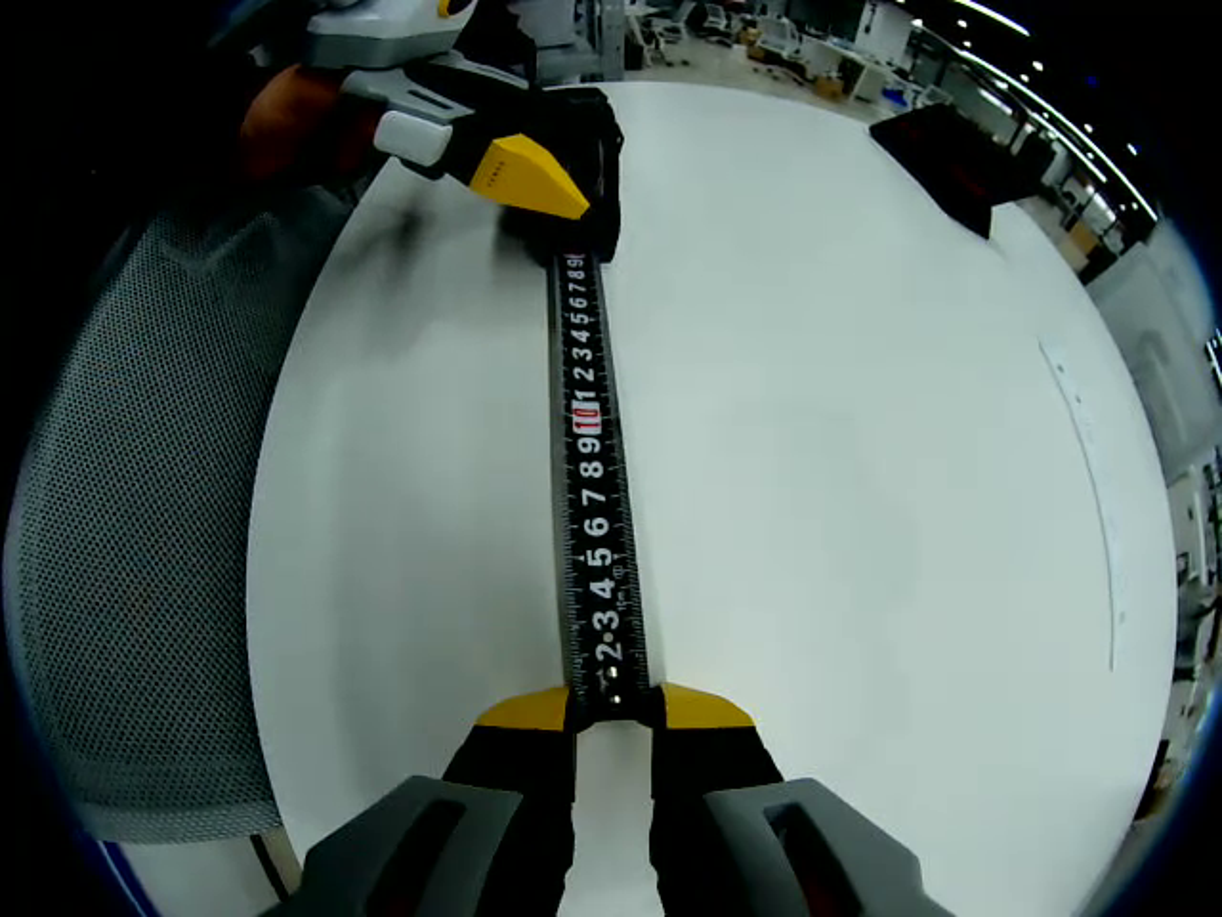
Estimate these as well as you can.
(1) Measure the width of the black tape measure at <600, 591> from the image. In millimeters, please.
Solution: 23 millimeters
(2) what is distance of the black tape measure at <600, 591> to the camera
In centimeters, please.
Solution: 11.5 centimeters
